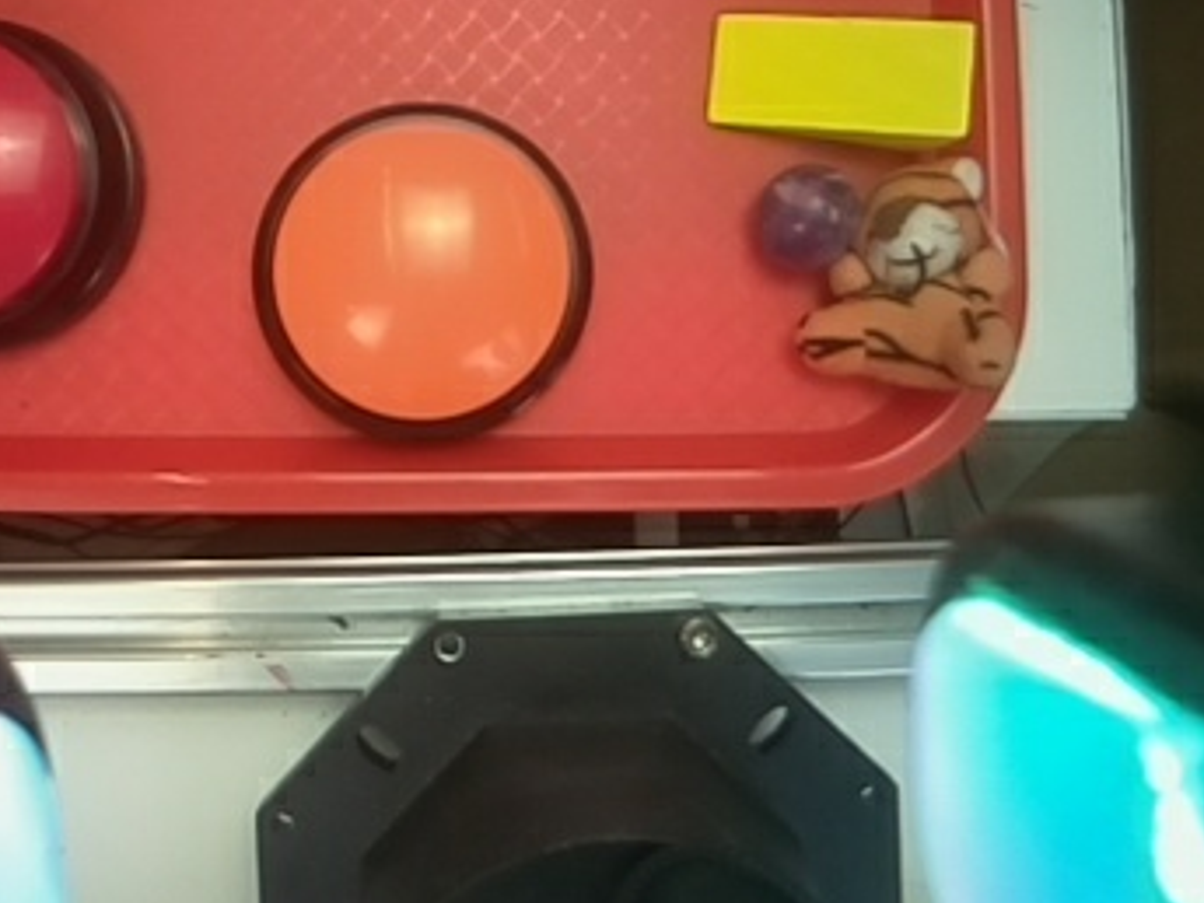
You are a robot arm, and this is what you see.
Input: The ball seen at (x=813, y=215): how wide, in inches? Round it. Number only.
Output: 1
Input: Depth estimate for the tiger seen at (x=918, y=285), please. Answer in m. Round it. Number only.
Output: 0.29
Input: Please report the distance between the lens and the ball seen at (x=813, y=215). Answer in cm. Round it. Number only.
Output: 29
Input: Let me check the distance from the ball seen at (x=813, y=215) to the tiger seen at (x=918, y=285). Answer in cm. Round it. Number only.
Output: 3
